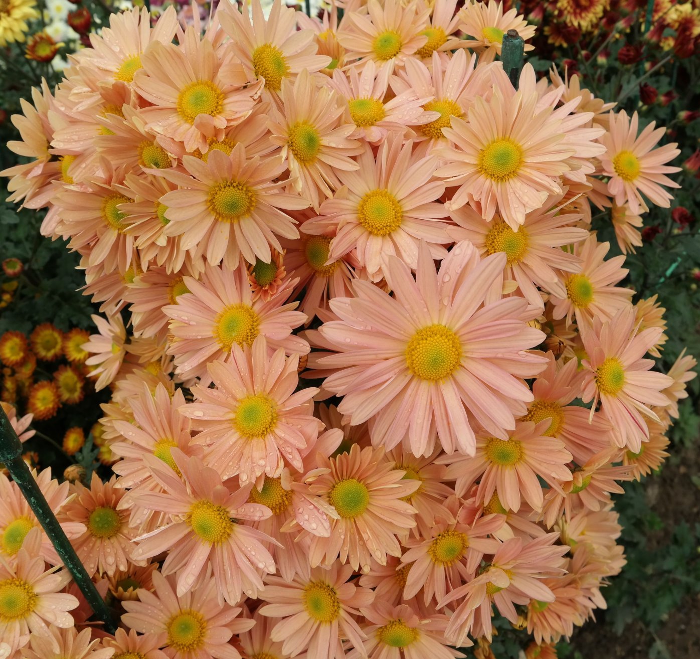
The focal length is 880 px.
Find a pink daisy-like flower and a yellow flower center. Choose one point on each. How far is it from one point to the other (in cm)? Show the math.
Pink daisy-like flower: at (432, 353), depth ≈ 31.5 cm
Yellow flower center: at (433, 353), depth ≈ 31.5 cm
Gap in the image plane ≈ 0.0 cm
Depth gap = 31.5 − 31.5 = 0.0 cm
Straight-line distance = √(gap in the image plane² + depth gap²) = √(0.0² + 0.0²) = 0.0 cm
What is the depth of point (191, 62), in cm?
32.9
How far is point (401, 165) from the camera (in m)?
0.34
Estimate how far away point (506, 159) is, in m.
0.34
